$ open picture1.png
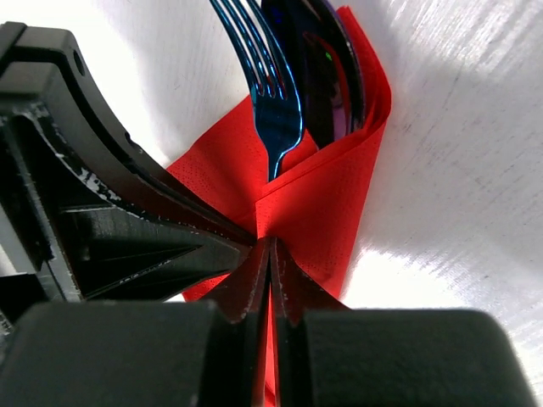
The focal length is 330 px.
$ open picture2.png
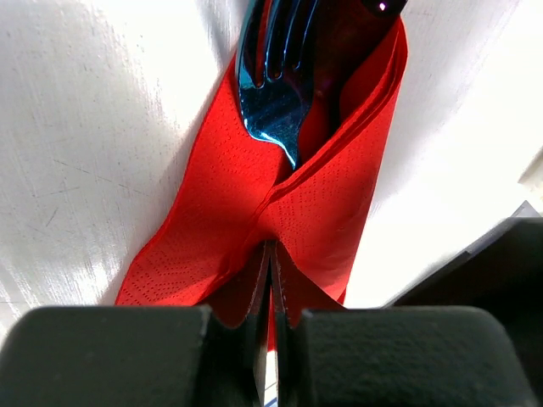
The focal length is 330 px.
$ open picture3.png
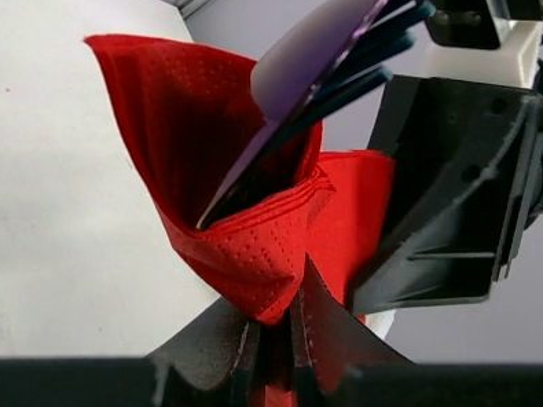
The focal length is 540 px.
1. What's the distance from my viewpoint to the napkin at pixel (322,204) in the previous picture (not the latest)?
~14.1 centimeters.
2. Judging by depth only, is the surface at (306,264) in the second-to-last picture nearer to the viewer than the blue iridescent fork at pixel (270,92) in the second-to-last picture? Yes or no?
No.
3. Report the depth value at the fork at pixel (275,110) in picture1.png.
~12.4 centimeters.
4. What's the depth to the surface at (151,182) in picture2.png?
~9.7 centimeters.
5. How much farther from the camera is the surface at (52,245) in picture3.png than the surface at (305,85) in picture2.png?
35.6 centimeters.
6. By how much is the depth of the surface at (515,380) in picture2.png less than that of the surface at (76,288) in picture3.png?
42.4 centimeters.
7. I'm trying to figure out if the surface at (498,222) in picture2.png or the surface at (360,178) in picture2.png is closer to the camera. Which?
The surface at (360,178) in picture2.png.
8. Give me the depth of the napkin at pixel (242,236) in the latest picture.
~9.2 centimeters.
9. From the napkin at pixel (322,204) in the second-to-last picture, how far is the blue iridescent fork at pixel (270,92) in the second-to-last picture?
~6.2 centimeters.
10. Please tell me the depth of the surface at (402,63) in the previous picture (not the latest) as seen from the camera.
~10.3 centimeters.
